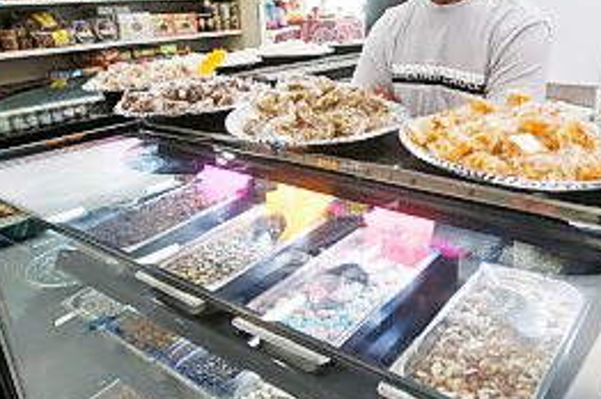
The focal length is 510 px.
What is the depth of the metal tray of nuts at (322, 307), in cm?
92.0
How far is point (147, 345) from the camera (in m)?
1.310
